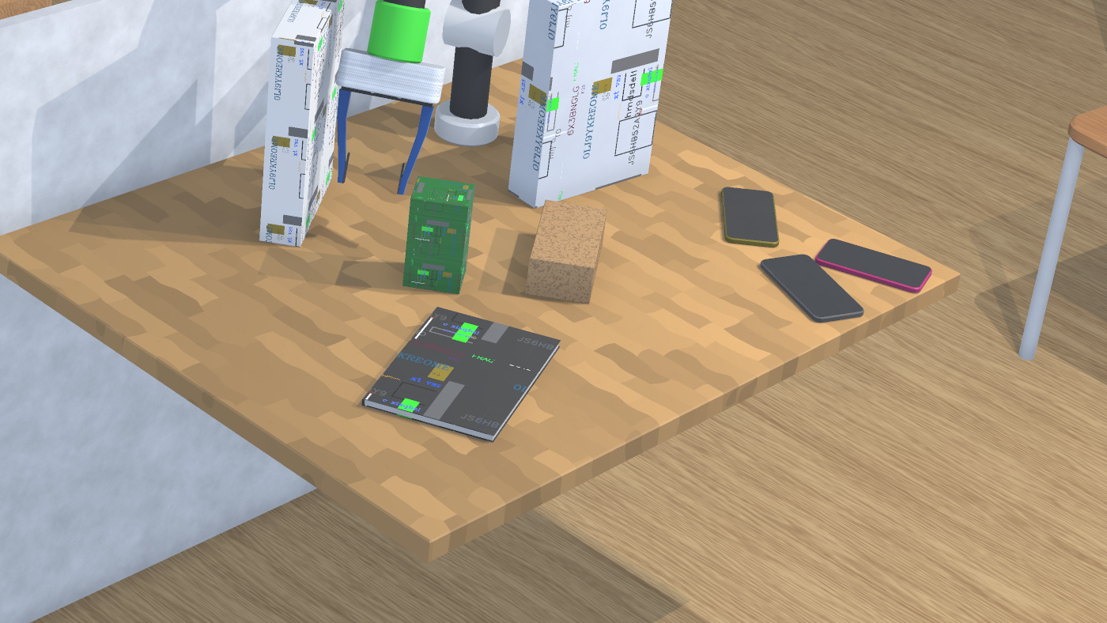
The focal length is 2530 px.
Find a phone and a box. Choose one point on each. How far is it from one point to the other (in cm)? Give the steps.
Phone: pixel (811, 288), depth ≈ 325.3 cm
Box: pixel (438, 235), depth ≈ 311.8 cm
Difference across the image ≈ 47.8 cm
Depth difference = 325.3 − 311.8 = 13.5 cm
Total distance = √(difference across the image² + depth difference²) = √(47.8² + 13.5²) = 49.7 cm
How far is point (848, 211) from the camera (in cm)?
488.8
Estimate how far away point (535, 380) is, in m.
3.000
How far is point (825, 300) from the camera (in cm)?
323.0
